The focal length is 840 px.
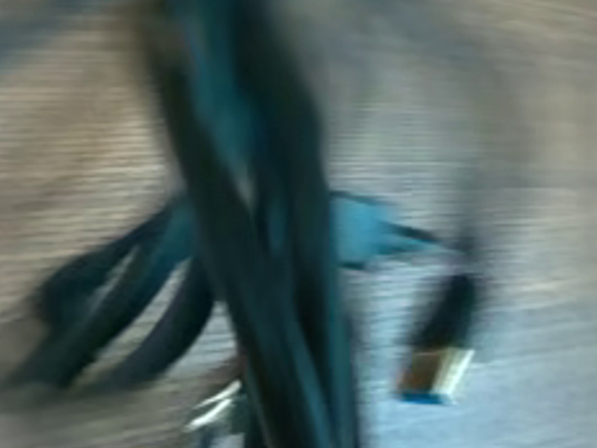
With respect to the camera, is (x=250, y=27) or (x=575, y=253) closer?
(x=250, y=27)

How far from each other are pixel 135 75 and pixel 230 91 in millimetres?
33

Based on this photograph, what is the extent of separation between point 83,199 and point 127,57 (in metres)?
0.047

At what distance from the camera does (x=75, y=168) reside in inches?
9.80

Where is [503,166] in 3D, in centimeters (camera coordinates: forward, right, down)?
(35.2, 8.7, -2.5)

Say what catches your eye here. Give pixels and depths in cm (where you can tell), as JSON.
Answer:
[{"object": "strands", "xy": [240, 186]}, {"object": "gold-tipped plug", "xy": [446, 366], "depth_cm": 32.2}]

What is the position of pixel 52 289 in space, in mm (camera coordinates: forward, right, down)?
(241, -70, 19)

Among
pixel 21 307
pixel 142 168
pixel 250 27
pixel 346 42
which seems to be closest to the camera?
pixel 21 307

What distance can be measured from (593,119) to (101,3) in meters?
0.242

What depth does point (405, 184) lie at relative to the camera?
12.60 inches

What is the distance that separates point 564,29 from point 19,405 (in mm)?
290

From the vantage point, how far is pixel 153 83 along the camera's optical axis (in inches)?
10.46

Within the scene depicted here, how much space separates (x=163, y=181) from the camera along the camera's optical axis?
0.866 ft

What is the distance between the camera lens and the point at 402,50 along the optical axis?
1.071ft

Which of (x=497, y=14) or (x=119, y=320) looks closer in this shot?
(x=119, y=320)

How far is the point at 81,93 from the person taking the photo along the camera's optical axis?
0.252m

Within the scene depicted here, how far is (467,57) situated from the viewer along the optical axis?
347 millimetres

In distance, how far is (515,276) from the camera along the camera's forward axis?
0.349 meters
